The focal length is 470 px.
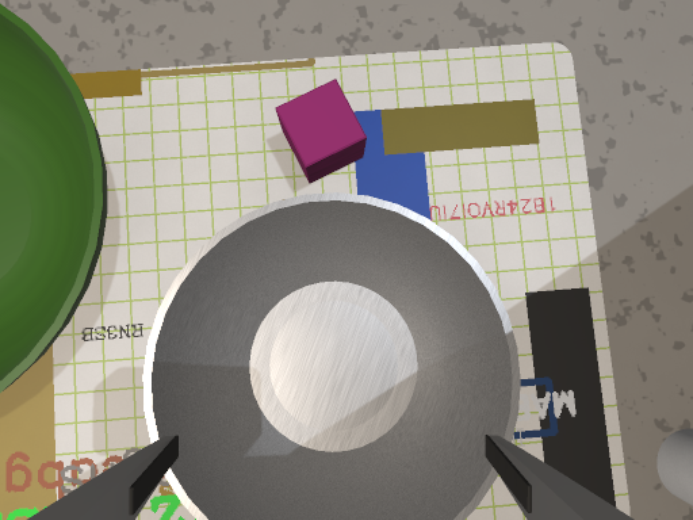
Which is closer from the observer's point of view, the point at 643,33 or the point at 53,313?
the point at 53,313

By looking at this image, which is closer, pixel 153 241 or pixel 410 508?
pixel 410 508

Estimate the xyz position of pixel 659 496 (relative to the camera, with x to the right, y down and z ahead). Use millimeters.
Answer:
(139, 105, 208)

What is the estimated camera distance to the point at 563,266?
0.216 meters

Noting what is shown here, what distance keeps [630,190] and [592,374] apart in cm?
8.8

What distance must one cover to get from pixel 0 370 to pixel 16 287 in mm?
40

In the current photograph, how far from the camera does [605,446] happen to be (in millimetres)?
209

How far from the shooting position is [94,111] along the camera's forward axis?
8.56 inches

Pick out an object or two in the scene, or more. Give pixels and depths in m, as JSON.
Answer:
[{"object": "bowl", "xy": [332, 367], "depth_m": 0.205}, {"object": "cube", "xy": [322, 130], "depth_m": 0.190}]

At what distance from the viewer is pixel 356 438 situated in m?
0.203

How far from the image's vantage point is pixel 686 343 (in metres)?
0.215

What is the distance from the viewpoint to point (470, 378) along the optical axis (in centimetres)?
19.0

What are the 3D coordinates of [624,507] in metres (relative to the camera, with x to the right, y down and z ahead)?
(0.123, 0.109, 0.207)

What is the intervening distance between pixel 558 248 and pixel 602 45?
0.102 meters

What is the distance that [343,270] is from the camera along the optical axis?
205 mm

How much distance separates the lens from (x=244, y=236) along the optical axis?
0.591 ft

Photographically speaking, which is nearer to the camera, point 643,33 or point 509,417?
point 509,417

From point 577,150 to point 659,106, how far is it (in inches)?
1.86
